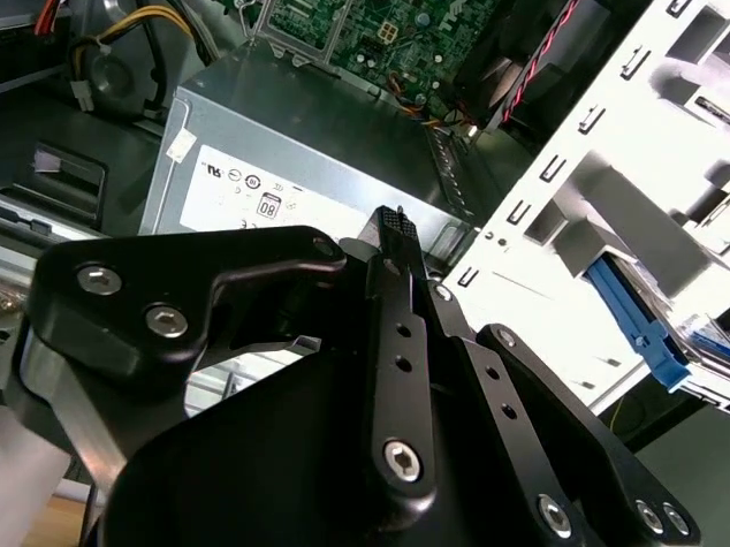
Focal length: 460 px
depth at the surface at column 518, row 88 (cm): 17.0
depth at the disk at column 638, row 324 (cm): 30.3
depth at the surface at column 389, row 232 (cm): 15.0
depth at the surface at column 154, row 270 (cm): 8.0
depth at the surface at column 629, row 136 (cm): 34.2
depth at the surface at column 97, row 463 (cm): 6.5
